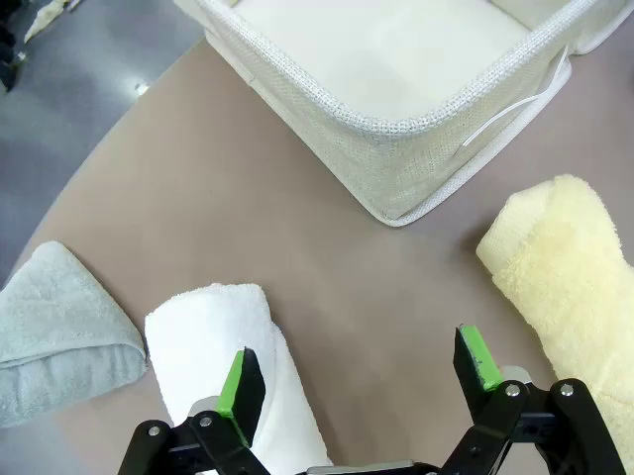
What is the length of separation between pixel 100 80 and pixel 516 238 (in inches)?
82.43

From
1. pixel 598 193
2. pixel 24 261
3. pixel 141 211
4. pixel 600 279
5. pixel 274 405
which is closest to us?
pixel 600 279

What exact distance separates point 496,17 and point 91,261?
440 millimetres

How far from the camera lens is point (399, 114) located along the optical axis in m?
0.250

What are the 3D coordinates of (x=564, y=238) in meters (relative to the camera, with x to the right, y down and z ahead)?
(0.124, -0.001, 0.150)

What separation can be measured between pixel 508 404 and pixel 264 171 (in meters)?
0.235

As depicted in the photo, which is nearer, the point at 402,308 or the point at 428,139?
the point at 428,139

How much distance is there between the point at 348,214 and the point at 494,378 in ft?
0.568

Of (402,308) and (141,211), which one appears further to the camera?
(141,211)

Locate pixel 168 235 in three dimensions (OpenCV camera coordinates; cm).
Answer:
(-12.4, -0.5, 28.7)

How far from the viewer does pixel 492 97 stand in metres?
0.118

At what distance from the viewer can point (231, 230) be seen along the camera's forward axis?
0.274 m

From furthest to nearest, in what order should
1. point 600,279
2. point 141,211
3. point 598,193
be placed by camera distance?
point 141,211 > point 598,193 > point 600,279

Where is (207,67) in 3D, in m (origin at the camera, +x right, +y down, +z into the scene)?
(-0.102, -0.163, 0.300)

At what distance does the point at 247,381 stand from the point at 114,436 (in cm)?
28.2

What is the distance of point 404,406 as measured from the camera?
229 mm

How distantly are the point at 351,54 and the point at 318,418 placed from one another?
0.284 m

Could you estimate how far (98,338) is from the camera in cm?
22.9

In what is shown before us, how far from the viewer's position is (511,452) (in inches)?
8.07

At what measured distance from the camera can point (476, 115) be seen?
0.128 metres

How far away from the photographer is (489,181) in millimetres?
233

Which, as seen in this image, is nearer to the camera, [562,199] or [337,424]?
[562,199]

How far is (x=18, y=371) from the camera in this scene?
6.45 inches
